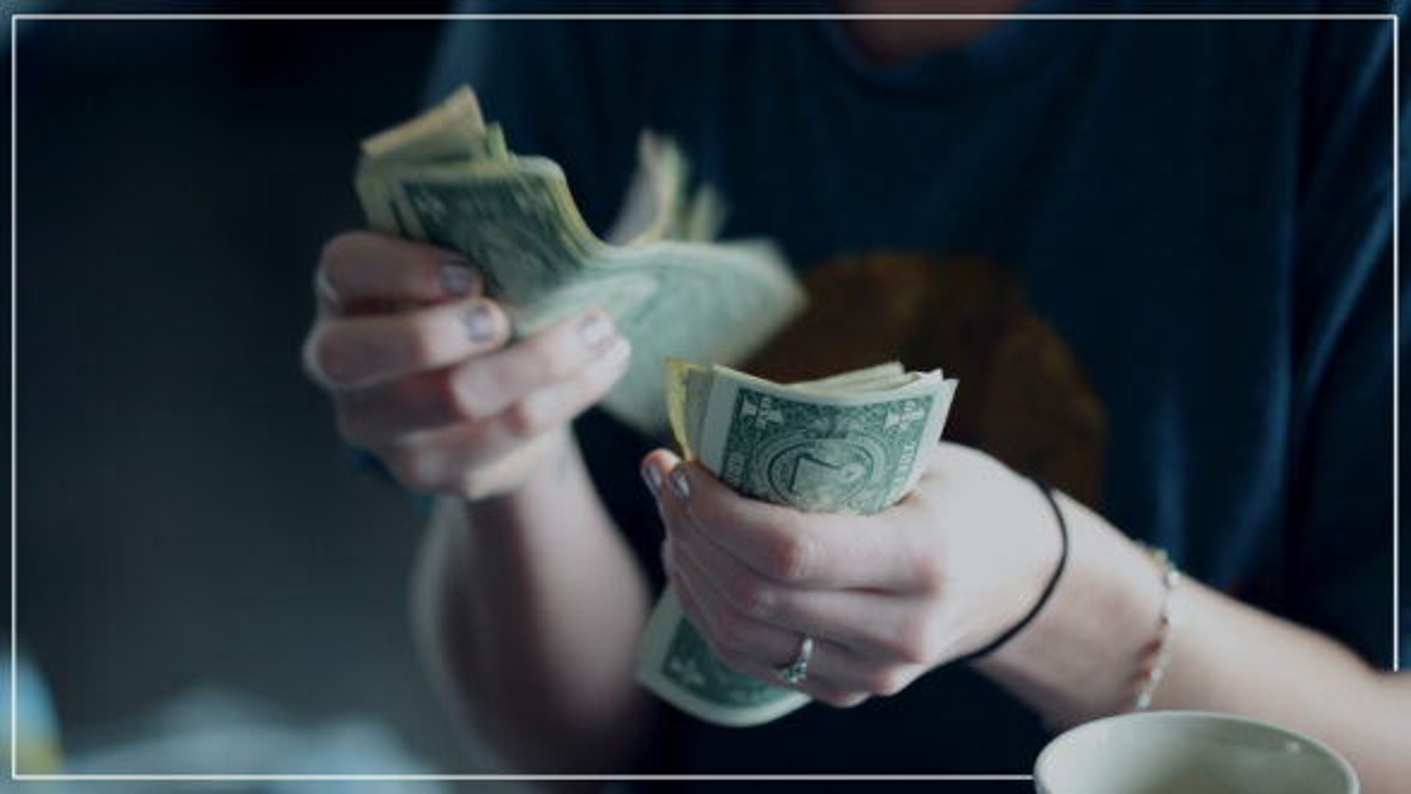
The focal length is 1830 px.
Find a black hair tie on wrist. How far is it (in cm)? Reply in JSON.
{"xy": [1047, 591], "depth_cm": 55.1}
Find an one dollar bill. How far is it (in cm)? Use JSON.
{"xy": [790, 471], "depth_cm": 49.2}
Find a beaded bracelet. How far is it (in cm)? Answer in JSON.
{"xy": [1162, 634], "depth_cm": 56.4}
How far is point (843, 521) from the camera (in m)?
0.495
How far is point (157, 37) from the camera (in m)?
0.627
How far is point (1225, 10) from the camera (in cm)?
60.4
